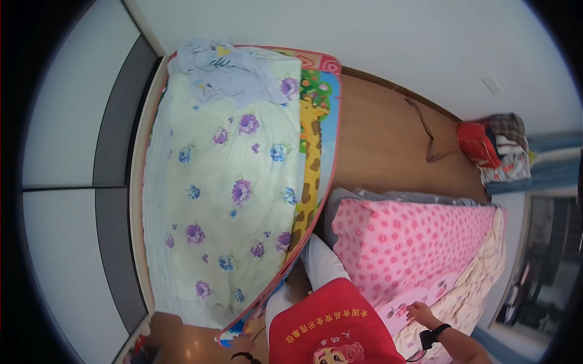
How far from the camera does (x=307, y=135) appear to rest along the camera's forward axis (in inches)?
41.33

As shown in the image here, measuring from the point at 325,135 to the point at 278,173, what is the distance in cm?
34.7

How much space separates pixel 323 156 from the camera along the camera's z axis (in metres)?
1.020

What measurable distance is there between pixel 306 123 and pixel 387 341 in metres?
1.095

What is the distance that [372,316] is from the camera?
44.1 cm

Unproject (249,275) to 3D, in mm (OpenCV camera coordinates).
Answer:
(-320, 469, 928)

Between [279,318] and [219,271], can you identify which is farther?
[219,271]

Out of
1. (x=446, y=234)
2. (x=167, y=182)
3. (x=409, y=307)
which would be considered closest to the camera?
(x=409, y=307)

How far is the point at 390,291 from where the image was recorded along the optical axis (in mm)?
617

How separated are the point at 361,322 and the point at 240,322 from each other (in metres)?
0.521

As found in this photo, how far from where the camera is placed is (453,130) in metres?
1.375

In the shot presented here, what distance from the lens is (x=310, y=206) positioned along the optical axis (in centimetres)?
96.8

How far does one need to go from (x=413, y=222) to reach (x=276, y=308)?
2.029 feet

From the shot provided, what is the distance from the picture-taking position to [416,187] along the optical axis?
130.9 cm

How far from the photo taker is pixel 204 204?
2.969 ft

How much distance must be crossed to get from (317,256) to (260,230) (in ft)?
1.236

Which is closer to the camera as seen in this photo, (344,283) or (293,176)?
(344,283)

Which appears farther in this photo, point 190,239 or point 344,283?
point 190,239

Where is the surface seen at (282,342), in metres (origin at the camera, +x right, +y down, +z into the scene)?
(-0.070, 0.428, 0.397)

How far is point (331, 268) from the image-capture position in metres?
0.645

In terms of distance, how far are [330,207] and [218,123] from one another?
743mm

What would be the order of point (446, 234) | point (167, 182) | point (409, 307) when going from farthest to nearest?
point (167, 182), point (446, 234), point (409, 307)

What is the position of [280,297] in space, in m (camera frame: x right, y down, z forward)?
(-0.112, 0.440, 0.675)
